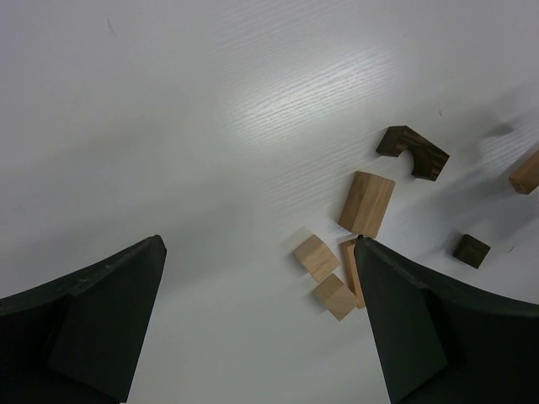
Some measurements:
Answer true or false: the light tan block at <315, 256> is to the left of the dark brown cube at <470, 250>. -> true
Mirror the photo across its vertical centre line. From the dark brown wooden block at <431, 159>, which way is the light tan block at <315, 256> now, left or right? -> right
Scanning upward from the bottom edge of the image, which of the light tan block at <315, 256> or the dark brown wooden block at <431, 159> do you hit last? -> the dark brown wooden block
